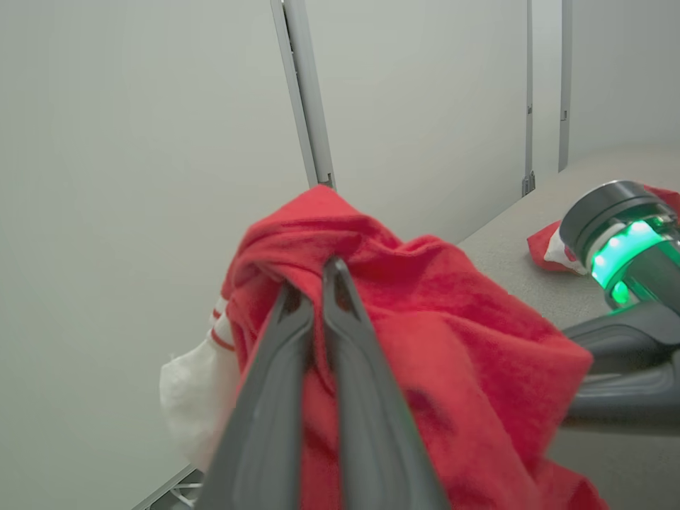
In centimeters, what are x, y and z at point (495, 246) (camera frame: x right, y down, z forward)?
(27.6, -1.6, 62.2)

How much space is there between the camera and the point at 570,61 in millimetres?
1167

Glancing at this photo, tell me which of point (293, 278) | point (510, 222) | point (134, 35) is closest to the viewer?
point (293, 278)

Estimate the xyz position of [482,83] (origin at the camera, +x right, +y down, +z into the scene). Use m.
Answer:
(0.468, -0.562, 1.121)

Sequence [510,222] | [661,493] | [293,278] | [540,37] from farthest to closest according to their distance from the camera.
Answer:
[540,37], [510,222], [661,493], [293,278]

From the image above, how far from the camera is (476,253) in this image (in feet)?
2.010

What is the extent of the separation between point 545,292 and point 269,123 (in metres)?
0.535

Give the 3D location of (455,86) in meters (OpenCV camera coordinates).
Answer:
(0.346, -0.506, 1.021)

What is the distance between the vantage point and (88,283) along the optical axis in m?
0.489

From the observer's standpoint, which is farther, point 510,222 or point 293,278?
point 510,222

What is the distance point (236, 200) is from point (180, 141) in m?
0.138

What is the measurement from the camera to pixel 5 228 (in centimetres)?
41.0

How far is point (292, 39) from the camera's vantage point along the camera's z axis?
64.5 centimetres

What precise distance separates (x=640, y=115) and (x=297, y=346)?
1.467 metres

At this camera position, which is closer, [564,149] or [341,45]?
[341,45]

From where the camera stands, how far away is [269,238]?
0.315 feet

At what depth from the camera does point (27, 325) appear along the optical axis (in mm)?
446

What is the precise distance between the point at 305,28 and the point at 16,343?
2.324 feet

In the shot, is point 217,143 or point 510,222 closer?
point 217,143

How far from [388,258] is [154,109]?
54.3 cm

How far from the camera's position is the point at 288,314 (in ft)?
0.276

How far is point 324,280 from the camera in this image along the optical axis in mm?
92

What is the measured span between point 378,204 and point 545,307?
1.703 ft
